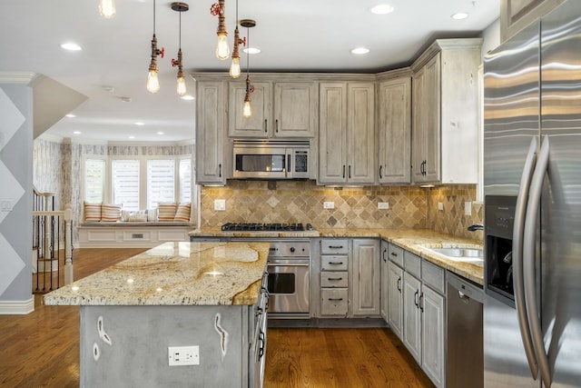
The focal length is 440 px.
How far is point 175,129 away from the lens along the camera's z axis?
8.90 m

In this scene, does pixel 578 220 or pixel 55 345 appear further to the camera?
pixel 55 345

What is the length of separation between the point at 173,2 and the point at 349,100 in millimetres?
2085

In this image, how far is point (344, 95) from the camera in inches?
176

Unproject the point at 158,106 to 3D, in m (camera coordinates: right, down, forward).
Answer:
(-1.97, -1.30, 6.54)

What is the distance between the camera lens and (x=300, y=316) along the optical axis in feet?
13.7

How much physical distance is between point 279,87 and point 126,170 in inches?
299

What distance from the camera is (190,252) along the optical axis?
9.27 ft

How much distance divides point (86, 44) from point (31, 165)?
1.70m

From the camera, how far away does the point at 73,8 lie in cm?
304

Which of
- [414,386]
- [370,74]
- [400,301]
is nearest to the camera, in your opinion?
[414,386]

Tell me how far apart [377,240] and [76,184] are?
27.1 ft

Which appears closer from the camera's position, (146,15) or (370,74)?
(146,15)

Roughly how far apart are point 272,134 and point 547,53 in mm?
3275

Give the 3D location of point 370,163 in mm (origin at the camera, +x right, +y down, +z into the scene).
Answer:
(817, -314, 4469)

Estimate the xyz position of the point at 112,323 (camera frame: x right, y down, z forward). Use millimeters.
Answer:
(-697, 504, 1718)

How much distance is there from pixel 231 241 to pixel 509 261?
2.85m

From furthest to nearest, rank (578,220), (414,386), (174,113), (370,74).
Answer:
(174,113)
(370,74)
(414,386)
(578,220)

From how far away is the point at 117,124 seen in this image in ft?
27.3

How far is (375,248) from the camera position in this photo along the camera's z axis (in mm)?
4180

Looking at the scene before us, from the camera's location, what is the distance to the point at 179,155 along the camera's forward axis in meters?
10.9

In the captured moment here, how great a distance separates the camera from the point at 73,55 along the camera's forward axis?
13.3ft

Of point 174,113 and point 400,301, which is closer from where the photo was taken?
point 400,301
